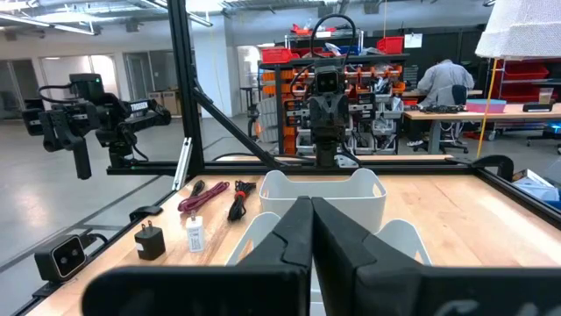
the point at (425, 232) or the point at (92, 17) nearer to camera In the depth comparison of the point at (425, 232) and the point at (92, 17), the closer one is the point at (425, 232).
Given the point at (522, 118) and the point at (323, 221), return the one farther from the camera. Given the point at (522, 118) and the point at (323, 221), the farther one from the lens is the point at (522, 118).
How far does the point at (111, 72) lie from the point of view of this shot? The point at (111, 72) sits 480 centimetres from the camera.
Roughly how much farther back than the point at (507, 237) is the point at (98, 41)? Taking the point at (507, 237) as the reference, the point at (98, 41) is farther away by 429 centimetres.
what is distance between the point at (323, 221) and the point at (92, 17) Between the point at (323, 221) and the point at (92, 17), the distance is 592 centimetres.
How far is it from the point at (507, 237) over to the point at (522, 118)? The Euclidean distance from the point at (507, 237) to the point at (522, 118) measures 215 centimetres.
